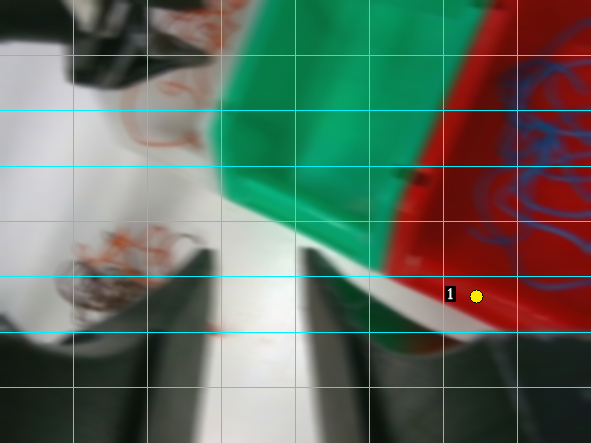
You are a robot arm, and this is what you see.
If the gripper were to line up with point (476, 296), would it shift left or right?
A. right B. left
A.
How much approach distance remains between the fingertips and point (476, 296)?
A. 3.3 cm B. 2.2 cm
B.
